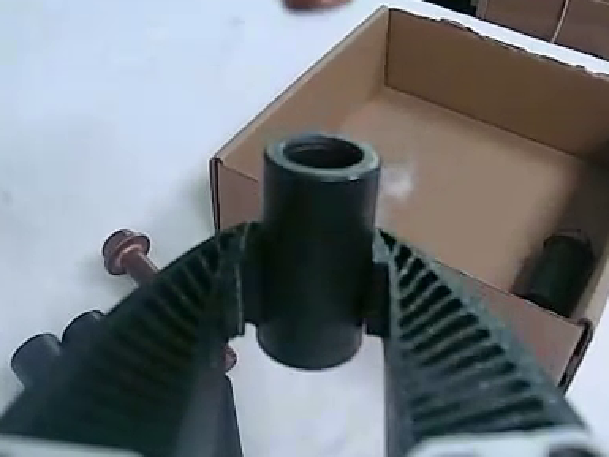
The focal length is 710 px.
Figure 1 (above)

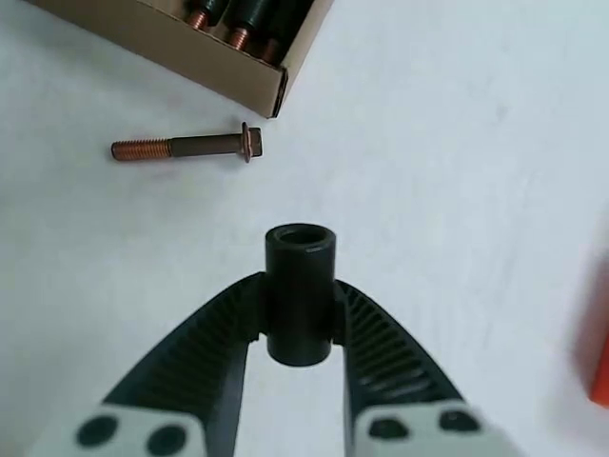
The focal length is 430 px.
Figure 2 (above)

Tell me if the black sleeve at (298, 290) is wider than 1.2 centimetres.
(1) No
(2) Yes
2
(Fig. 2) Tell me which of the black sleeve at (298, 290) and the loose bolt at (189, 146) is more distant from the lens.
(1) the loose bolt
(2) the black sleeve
1
